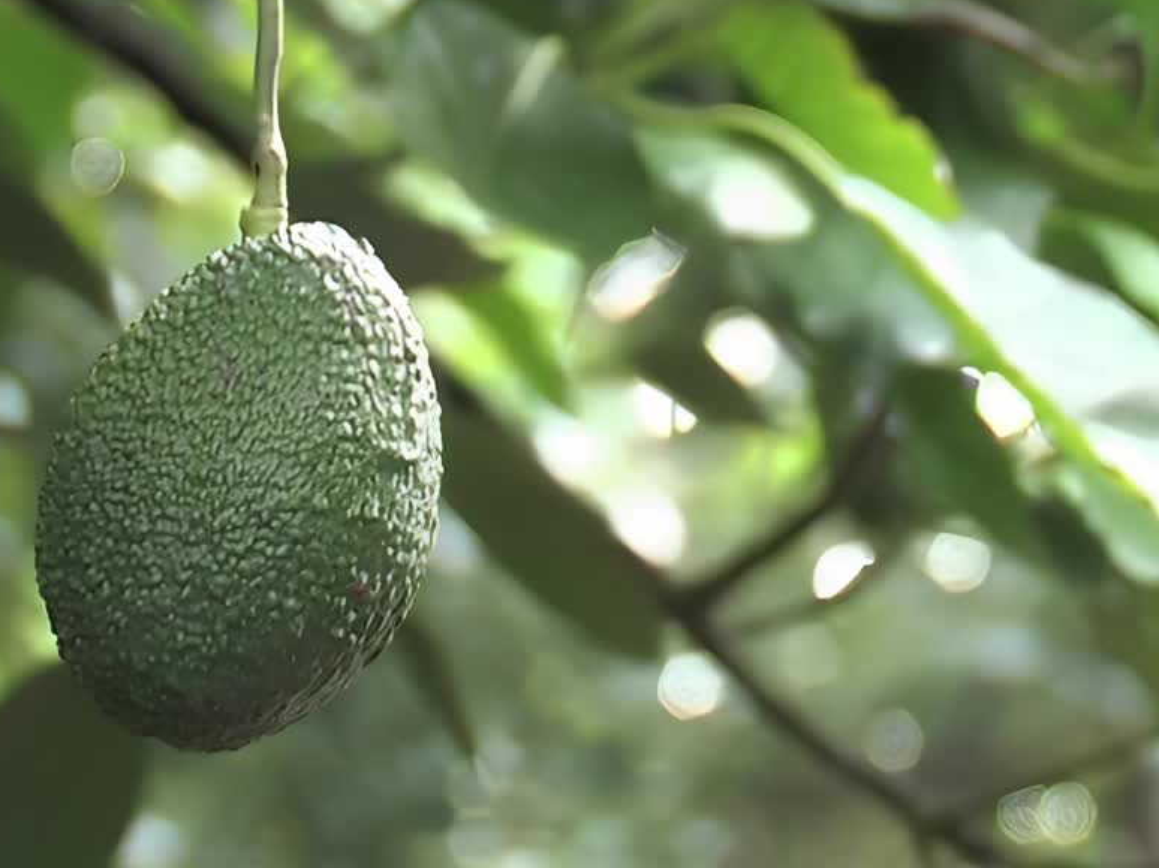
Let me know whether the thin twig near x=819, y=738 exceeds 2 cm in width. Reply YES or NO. NO
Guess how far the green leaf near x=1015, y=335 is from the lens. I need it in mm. 633 mm
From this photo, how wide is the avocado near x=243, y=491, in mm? 73 mm
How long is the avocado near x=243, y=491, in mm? 102 mm
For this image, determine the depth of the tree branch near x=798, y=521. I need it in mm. 925 mm
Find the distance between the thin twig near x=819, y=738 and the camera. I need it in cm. 100.5 cm
